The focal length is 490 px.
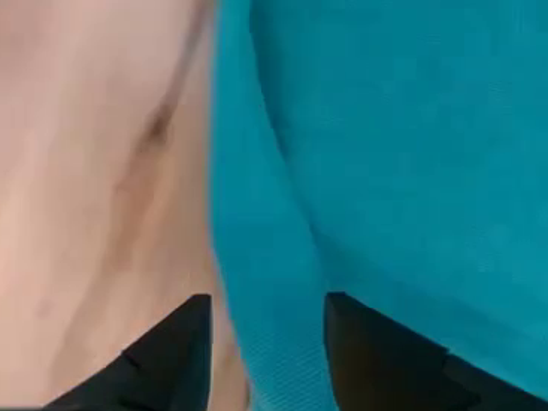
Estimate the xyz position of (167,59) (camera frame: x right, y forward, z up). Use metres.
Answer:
(-0.034, 0.153, 0.046)

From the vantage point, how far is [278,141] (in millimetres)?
161

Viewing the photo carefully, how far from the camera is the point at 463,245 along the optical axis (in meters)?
0.180

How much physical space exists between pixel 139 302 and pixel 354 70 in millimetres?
106

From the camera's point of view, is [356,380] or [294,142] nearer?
[356,380]

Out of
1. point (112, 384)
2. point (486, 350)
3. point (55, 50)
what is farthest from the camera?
point (486, 350)

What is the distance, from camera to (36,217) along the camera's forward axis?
0.151 m

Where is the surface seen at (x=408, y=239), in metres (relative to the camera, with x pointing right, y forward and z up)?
(0.047, 0.176, -0.012)

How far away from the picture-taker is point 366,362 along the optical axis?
8.2 centimetres

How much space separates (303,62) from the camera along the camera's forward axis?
16.0cm

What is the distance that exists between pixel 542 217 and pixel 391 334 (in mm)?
127

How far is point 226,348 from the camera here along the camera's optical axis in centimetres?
17.1

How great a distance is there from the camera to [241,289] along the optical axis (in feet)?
0.489

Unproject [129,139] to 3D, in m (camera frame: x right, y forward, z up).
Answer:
(-0.047, 0.154, 0.021)

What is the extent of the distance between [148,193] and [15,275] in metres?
0.052

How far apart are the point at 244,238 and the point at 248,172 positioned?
21mm

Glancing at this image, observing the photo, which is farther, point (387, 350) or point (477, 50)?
point (477, 50)

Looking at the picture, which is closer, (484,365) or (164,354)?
(164,354)

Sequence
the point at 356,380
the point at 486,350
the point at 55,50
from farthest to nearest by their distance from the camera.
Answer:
the point at 486,350 > the point at 55,50 > the point at 356,380

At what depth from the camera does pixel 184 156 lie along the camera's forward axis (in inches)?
6.22

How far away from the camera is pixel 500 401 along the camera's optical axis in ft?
0.205

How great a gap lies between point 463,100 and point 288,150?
63mm

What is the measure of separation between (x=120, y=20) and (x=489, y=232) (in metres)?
0.145
